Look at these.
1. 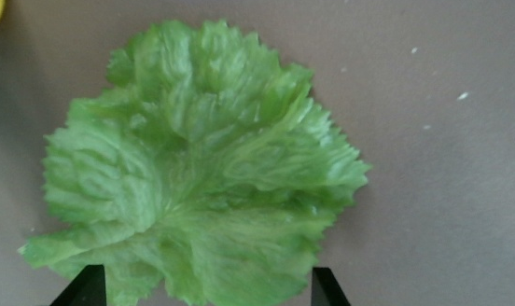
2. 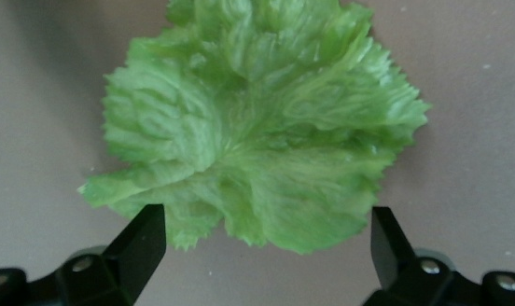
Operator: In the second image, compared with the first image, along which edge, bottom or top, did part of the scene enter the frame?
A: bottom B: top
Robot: A
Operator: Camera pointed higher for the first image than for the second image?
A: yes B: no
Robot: A
